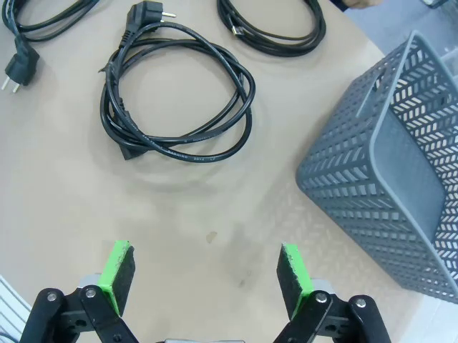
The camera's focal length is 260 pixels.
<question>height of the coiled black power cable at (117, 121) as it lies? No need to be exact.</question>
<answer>~3 cm</answer>
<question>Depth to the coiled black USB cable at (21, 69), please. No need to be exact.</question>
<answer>~19 cm</answer>
